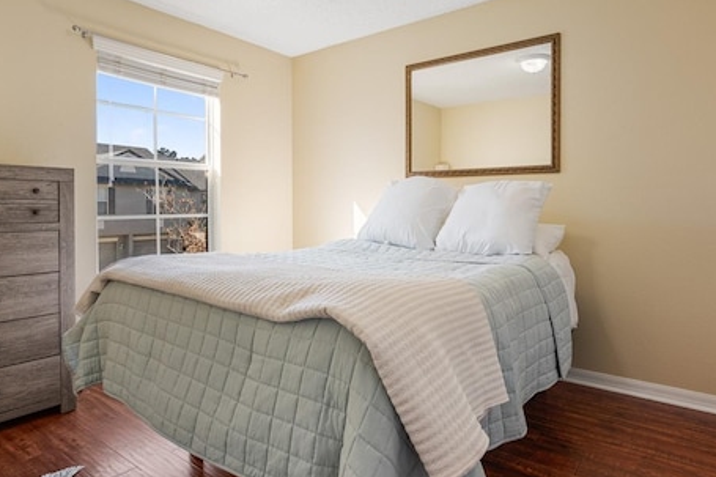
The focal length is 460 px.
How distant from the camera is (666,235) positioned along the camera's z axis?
2377 millimetres

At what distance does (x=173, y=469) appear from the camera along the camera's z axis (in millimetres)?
1840

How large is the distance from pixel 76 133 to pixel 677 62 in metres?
3.40

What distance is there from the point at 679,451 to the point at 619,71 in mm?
1890

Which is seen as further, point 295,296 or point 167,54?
point 167,54

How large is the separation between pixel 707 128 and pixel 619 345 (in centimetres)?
123

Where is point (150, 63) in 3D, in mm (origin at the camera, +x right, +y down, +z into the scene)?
(-1394, -1179, 3028)

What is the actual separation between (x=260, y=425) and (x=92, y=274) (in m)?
2.16

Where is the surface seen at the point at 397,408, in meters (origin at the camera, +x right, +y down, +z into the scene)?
(0.09, 0.38, 1.04)

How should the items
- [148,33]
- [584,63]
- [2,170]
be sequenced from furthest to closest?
1. [148,33]
2. [584,63]
3. [2,170]

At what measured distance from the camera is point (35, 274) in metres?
2.26

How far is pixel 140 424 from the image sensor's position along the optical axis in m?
2.21

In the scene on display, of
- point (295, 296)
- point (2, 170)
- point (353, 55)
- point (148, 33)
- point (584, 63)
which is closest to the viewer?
point (295, 296)

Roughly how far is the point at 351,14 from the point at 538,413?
9.02 ft

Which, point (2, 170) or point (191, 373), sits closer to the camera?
point (191, 373)

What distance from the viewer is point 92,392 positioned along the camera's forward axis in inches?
102

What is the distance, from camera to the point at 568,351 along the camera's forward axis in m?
2.06

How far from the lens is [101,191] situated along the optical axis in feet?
9.63

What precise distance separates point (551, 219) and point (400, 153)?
1.21m

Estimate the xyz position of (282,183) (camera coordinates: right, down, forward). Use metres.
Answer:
(-0.67, -0.50, 4.06)

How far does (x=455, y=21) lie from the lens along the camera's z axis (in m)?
3.05

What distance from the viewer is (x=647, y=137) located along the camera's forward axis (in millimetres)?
2397

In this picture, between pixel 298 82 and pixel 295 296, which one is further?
pixel 298 82
